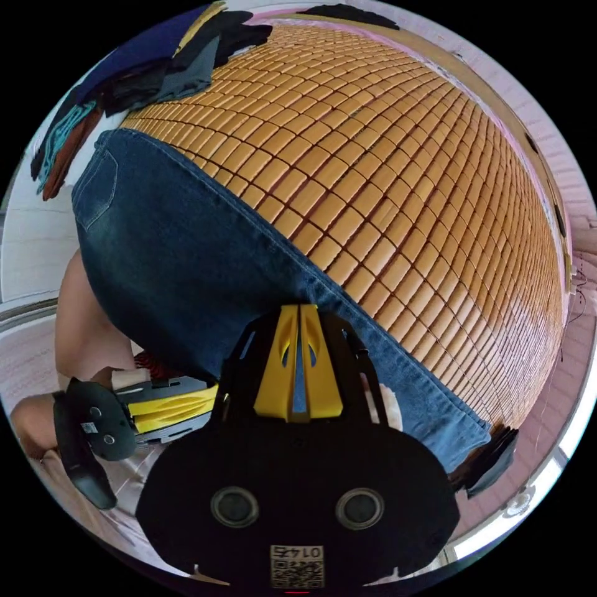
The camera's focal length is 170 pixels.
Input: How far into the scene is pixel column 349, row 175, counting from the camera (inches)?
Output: 6.7 in
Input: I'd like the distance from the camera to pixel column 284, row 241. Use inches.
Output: 6.9 in
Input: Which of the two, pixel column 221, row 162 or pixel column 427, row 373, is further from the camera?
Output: pixel column 427, row 373
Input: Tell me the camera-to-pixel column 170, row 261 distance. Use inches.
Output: 6.9 in
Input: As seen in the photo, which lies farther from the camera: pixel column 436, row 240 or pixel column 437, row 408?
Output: pixel column 437, row 408
